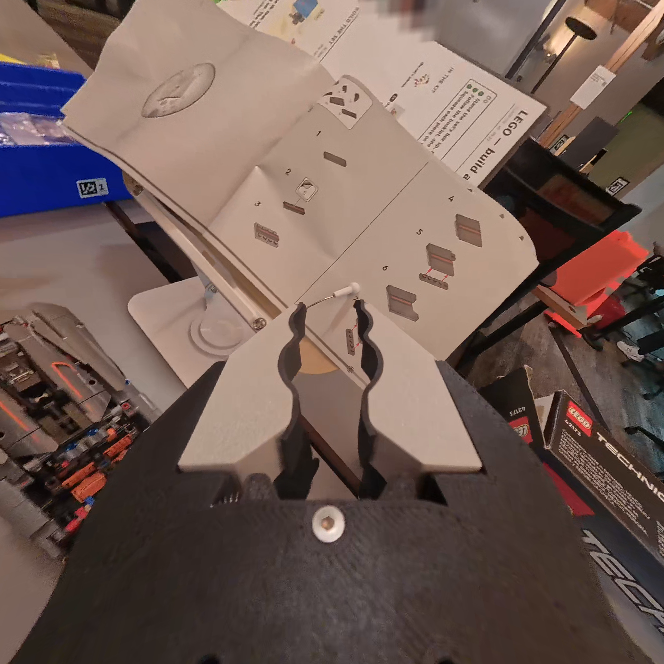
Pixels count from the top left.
1. How far back from the lens is the white poster board at (467, 118) (meters)? Leave out the unit.
0.252
2. What depth would a depth sensor at the camera report for the instruction booklet at (359, 222) (meters)? Leave out the unit.
0.252
3. How far does the white tilted stand at (201, 323) lie from the point of view of this shot (meters)? Leave out the unit.
0.410
